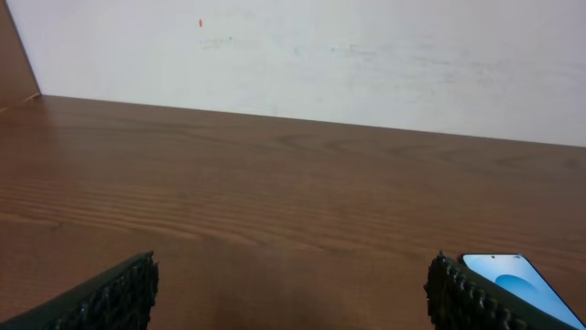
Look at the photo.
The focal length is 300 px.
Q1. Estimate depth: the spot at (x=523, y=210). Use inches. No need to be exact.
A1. 16 in.

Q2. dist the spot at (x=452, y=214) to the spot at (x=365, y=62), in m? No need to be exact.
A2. 0.31 m.

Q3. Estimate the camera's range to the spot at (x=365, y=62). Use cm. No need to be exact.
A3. 55 cm.

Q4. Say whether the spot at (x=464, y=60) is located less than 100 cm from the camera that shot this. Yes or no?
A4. Yes.

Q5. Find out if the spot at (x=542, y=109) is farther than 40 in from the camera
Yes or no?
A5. No.

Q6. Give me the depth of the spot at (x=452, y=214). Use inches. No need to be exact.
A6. 15 in.

